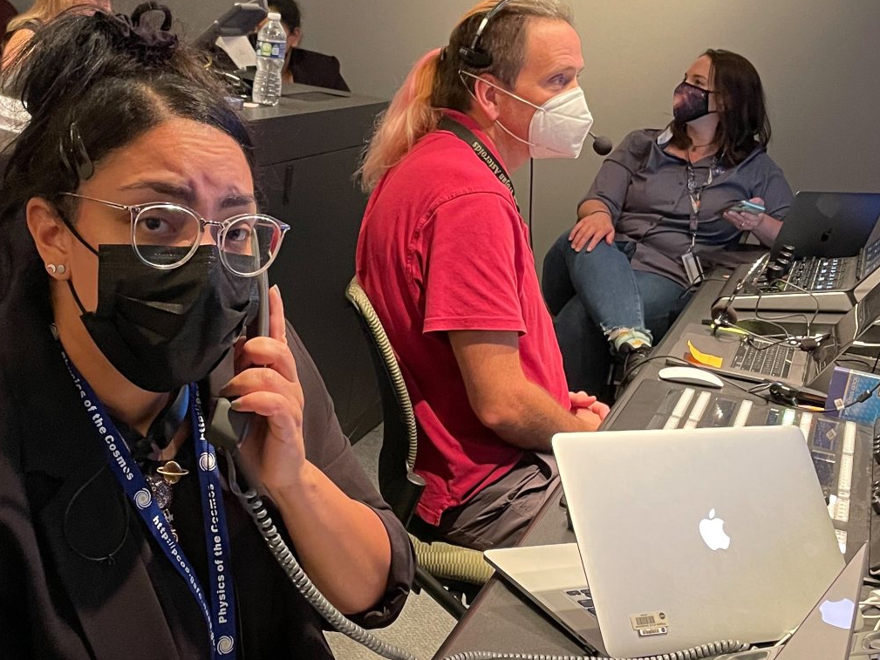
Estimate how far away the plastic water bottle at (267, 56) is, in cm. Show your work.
Endpoints: (275, 10), (266, 106)
Physical size: about 28.4 cm
Size in pixels = sqrt((275 - 266)^2 + (106 - 10)^2) = 96 px
Focal length: about 1270 px
Distance = focal length * physical size / size in pixels = 1270 * 28.4 / 96 = 375.7 cm
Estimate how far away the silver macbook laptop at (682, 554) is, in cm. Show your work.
Endpoints: (576, 540), (837, 540)
Physical size: about 28.8 cm
Size in pixels = 837 - 576 = 261 px
Distance = focal length * physical size / size in pixels = 1270 * 28.8 / 261 = 140.1 cm
